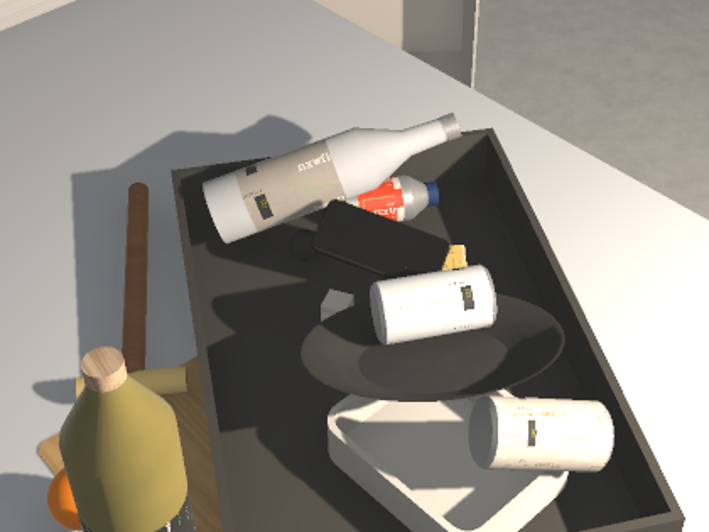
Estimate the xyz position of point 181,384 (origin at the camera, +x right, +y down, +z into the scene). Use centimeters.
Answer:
(-17.8, 12.2, 124.2)

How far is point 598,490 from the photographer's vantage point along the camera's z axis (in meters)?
1.15

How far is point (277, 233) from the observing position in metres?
1.44

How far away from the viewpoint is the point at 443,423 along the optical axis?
121.4cm

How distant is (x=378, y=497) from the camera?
114.4cm

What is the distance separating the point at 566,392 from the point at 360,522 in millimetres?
269

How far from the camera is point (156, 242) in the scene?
1.44 m

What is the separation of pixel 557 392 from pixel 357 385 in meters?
0.24

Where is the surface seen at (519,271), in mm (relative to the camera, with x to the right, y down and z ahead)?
(195, 6, 1382)

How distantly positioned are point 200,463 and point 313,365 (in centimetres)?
15.3

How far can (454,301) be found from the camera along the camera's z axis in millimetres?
1199

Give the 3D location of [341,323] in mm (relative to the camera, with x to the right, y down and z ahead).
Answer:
(-13, 61, 1256)

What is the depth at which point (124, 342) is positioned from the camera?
1.28 metres

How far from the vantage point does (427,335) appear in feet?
3.98

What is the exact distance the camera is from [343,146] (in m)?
1.35
